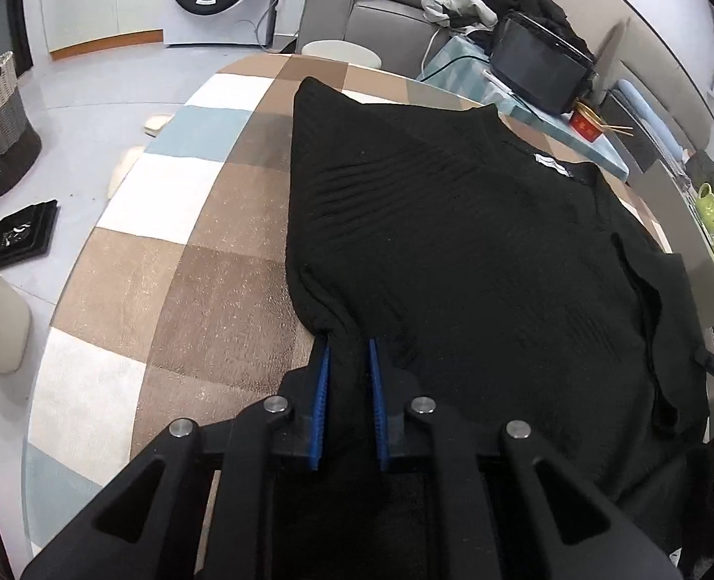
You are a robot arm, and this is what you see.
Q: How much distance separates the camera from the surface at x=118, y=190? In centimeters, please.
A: Approx. 16 centimeters.
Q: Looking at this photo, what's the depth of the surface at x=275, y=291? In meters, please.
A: Approx. 0.16 meters.
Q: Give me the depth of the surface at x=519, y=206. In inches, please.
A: Approx. 9 inches.
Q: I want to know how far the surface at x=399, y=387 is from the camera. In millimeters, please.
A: Approx. 93 millimeters.
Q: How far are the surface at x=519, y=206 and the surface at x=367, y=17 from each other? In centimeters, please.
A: Approx. 136 centimeters.
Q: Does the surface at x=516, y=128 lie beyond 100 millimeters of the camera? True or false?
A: True.
